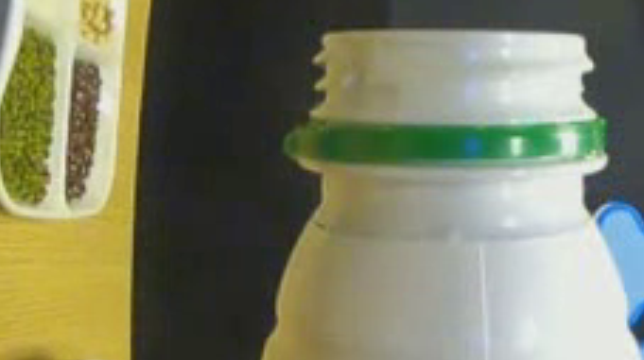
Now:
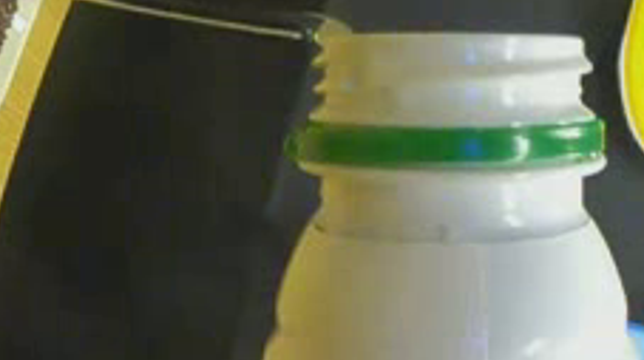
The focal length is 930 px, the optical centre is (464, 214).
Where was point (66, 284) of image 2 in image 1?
[220, 328]
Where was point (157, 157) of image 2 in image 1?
[272, 185]
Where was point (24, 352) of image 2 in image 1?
out of view
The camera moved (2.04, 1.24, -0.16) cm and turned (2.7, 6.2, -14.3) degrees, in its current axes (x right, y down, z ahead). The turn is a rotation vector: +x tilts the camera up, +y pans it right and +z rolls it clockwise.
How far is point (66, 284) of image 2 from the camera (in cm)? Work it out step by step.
In image 1: (220, 328)
Lens distortion: too large to triangulate
Estimated depth ≈ 66.8 cm
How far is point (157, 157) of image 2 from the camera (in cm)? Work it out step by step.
In image 1: (272, 185)
Lens distortion: too large to triangulate
Estimated depth ≈ 68.9 cm
